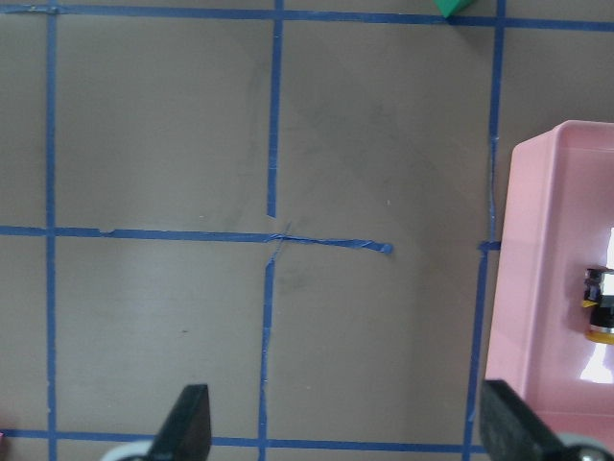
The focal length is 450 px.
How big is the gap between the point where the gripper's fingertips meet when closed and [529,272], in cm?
31.7

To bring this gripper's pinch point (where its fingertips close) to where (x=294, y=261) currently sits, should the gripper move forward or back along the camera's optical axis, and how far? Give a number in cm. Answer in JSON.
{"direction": "forward", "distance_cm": 33.1}

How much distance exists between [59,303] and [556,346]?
0.558m

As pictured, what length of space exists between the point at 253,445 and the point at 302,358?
0.382 ft

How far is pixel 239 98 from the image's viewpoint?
47.5cm

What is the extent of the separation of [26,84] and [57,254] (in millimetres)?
185

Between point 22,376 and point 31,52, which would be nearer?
point 31,52

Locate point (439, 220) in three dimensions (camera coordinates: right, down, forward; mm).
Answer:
(143, -13, 486)

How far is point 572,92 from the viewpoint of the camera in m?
0.473

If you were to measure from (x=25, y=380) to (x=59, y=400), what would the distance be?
1.76 inches

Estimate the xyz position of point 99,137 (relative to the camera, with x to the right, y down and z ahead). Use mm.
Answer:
(-225, -102, 480)

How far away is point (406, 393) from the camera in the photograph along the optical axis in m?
0.503

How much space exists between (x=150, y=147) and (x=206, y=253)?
0.129m

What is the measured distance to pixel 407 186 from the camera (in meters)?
0.483

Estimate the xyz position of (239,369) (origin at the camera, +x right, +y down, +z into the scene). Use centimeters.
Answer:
(-7.8, 15.4, 50.2)

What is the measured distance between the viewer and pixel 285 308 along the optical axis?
0.496 m

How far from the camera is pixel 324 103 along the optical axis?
47.5 centimetres

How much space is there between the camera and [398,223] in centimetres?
48.6

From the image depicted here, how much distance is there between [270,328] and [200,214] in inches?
5.84

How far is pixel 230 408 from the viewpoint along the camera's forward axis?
1.659 feet

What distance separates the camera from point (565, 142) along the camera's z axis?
18.00 inches

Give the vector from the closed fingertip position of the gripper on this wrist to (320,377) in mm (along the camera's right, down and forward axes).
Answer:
(2, 106, 342)

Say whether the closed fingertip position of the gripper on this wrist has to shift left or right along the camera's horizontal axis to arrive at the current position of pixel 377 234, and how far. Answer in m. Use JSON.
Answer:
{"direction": "right", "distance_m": 0.064}
